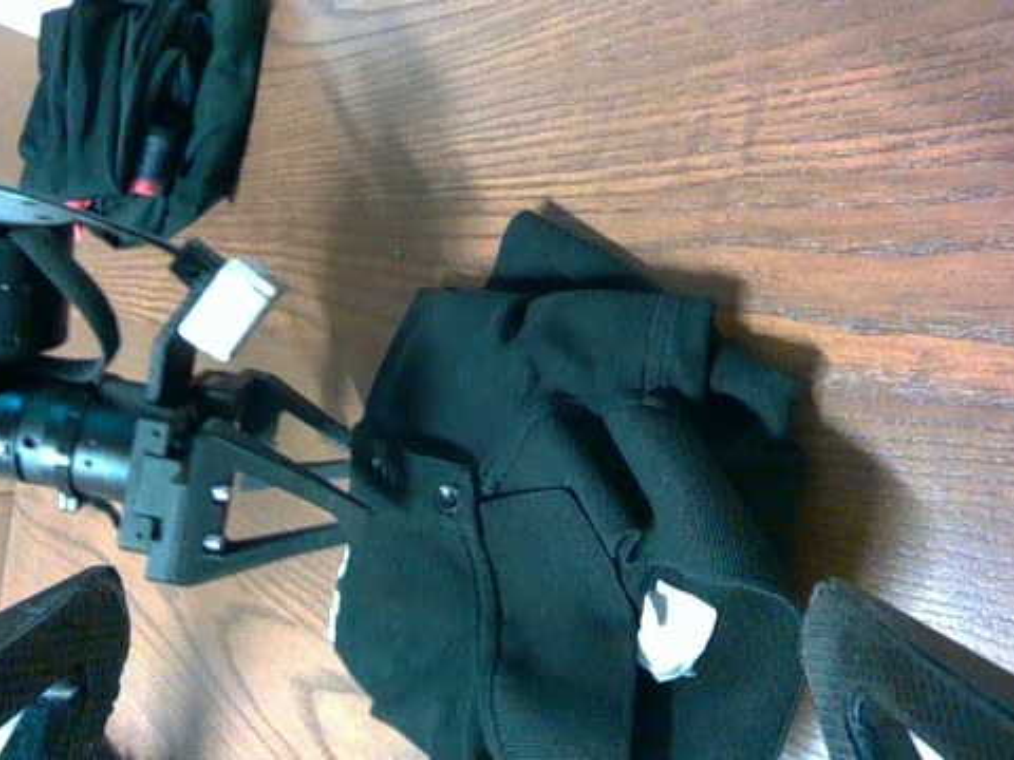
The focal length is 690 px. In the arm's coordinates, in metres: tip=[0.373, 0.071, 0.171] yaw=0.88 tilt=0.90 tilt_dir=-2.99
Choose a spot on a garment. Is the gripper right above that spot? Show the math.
Garment: at (579, 457)
Where the gripper would land: (846, 533)
Error right in the picture ≈ -0.079 m
Error up in the picture ≈ 0.025 m
Picture right, in the arm's axes = (cos(yaw), sin(yaw)) = (cos(0.88), sin(0.88)) = (0.637, 0.771)
Picture up, in the arm's axes = (-sin(yaw), cos(yaw)) = (-0.771, 0.637)
Move = error right × picture right + error up × picture up = -0.079 × (0.637, 0.771) + 0.025 × (-0.771, 0.637) = (-0.070, -0.045) m
Goal = tip + move = (0.373, 0.071) + (-0.070, -0.045) = (0.303, 0.026) m
Distance to move = √((-0.070)² + (-0.045)²) = 0.083 m
Lined up (within 0.02 m)? 0.083 ≥ 0.02, so no
